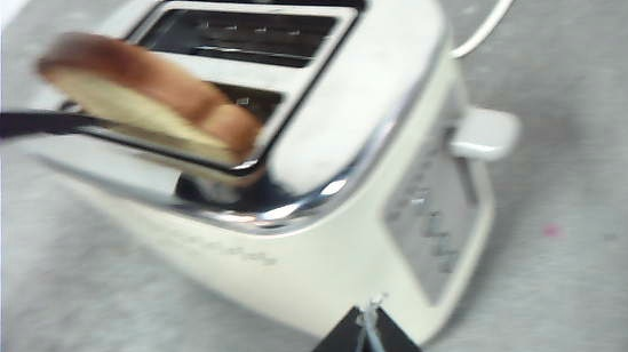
How deep is the button relative to the fingertips, in the gripper's pointing direction?
A. 137 mm
B. 253 mm

A. 137 mm

The button: lateral and vertical shift needed to align the TCP?
A. right: 56 mm, up: 19 mm
B. left: 56 mm, up: 19 mm

A. right: 56 mm, up: 19 mm

